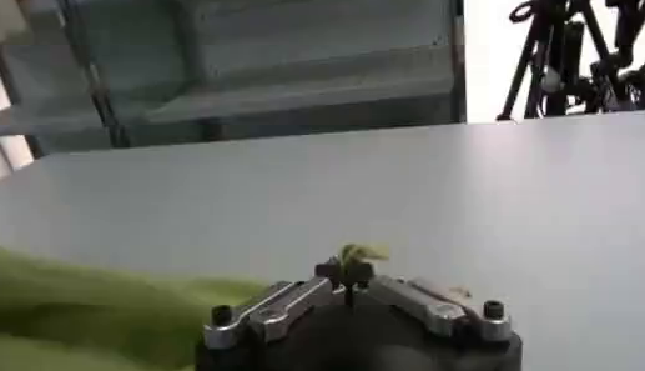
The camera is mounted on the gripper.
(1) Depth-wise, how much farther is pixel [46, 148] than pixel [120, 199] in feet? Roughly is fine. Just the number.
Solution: 4
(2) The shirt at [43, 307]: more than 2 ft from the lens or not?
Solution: nope
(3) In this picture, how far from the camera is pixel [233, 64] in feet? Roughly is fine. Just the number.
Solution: 5
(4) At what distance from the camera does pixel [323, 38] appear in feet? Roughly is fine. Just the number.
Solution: 5
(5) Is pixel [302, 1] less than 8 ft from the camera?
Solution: yep
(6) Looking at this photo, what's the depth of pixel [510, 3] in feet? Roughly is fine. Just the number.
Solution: 4
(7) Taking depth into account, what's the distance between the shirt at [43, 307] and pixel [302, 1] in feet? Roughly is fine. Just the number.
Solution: 4
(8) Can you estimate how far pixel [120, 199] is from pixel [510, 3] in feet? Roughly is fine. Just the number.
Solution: 4
